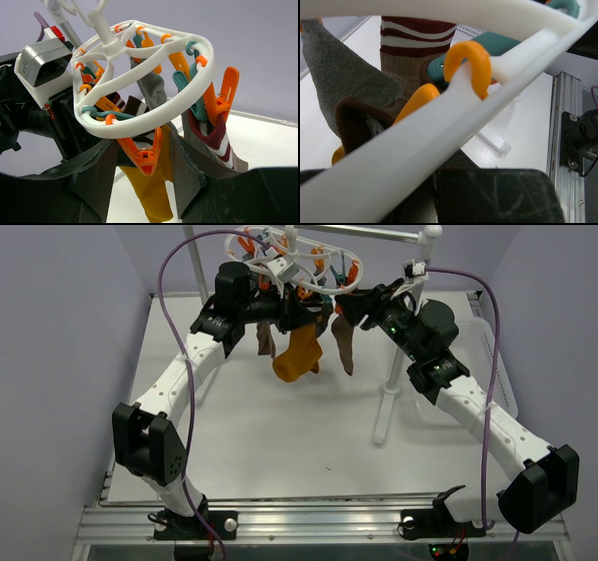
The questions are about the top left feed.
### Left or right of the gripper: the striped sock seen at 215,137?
right

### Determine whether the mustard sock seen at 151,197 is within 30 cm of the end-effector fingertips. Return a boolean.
True

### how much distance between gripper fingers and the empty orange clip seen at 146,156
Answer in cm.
1.8

